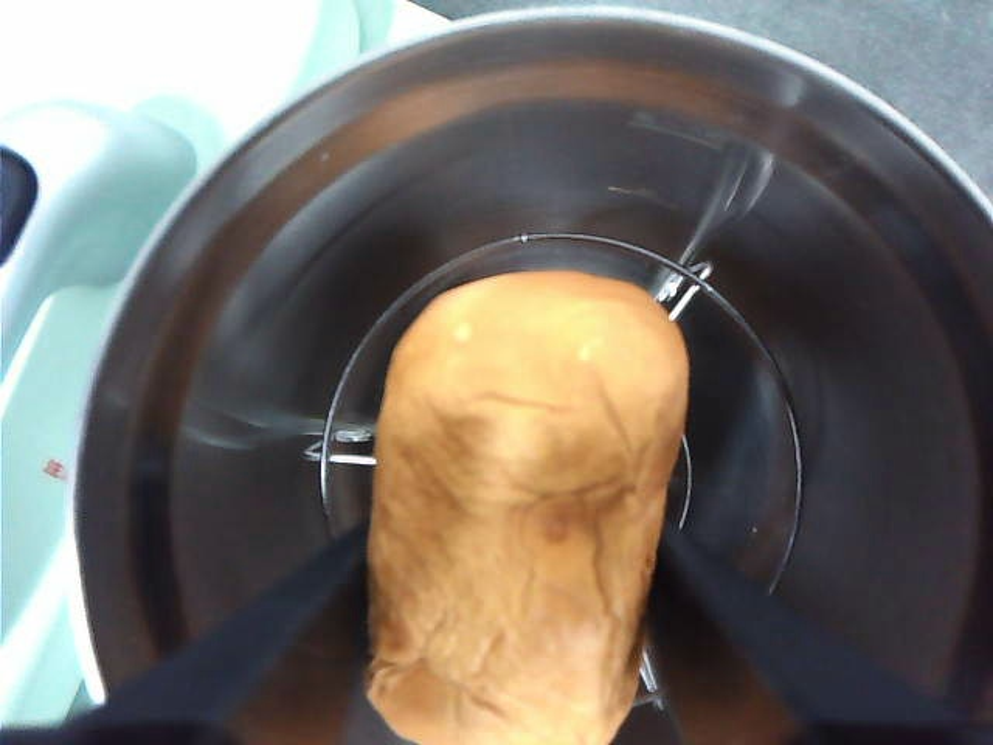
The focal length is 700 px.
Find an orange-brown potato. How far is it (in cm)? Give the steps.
Pixel: (529, 497)
Opposite edges: (373, 499), (663, 520)
Span in pixels = √((663 - 373)² + (520 - 499)²) = 291 px
Physical span ≈ 4.1 cm
Distance = focal length × physical span / span in pixels = 700 × 4.1 / 291 = 9.9 cm
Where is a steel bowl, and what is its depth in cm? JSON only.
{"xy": [233, 311], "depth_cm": 11.4}
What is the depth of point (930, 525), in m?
0.11
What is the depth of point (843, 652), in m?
0.08
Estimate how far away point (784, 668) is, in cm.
7.5
